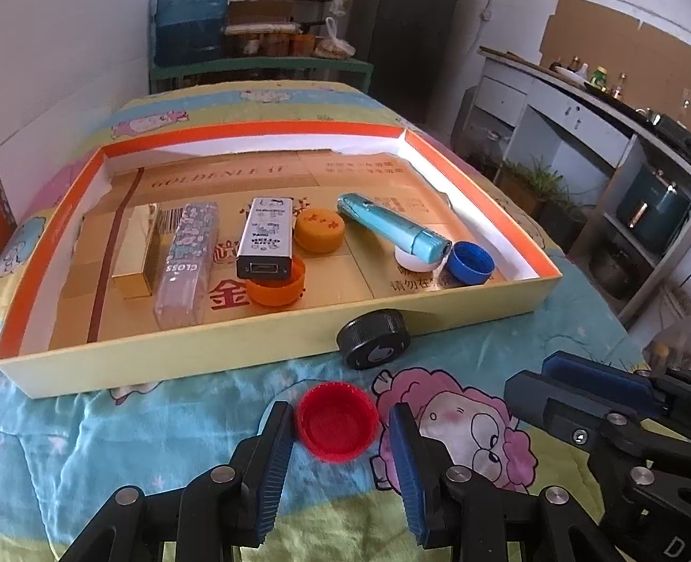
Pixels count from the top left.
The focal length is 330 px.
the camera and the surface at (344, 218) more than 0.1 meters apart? yes
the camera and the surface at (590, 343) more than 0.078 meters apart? yes
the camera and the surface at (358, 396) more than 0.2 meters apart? no
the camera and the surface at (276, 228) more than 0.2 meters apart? no
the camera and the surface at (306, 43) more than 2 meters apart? no
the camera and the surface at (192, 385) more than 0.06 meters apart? yes
